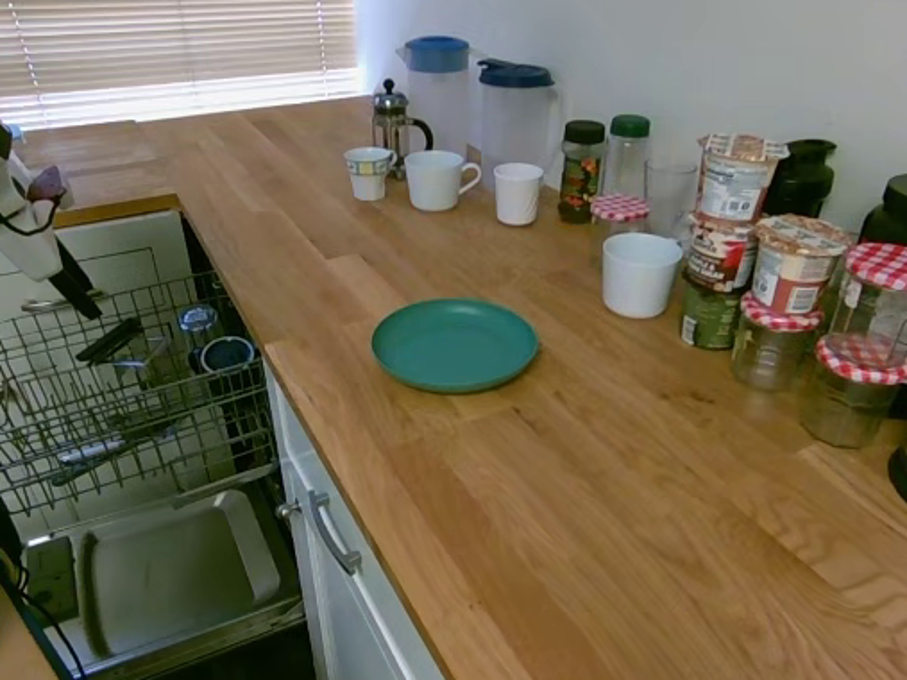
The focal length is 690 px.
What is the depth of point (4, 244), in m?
0.790
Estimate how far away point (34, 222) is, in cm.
85.3
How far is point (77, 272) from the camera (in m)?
0.971
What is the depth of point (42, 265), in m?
0.816
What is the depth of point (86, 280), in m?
0.982
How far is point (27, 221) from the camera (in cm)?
79.6
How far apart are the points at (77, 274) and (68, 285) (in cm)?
9.4
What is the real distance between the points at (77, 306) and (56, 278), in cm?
5.3
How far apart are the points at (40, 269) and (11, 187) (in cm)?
9.7
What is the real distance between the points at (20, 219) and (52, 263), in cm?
6.0
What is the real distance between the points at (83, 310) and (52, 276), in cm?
6.6
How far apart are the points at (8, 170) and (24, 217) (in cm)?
6.3
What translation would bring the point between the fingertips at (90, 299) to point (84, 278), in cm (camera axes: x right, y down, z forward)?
-1.7, -3.2, 1.7
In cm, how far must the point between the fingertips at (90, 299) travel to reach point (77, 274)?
4.4
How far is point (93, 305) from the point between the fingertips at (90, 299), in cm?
4.7
